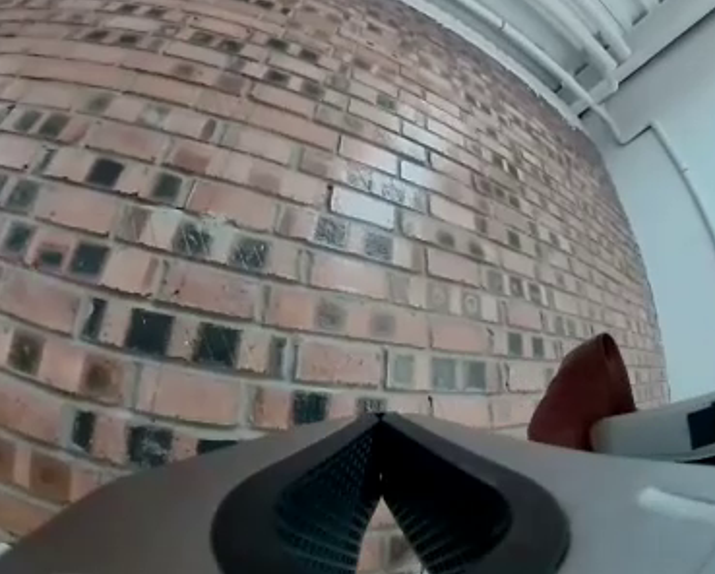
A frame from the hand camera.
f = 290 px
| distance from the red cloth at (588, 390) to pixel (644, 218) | 173 cm |
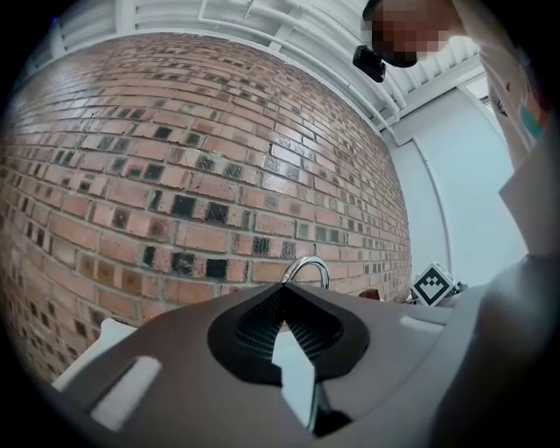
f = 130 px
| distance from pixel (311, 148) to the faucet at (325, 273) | 47 cm |
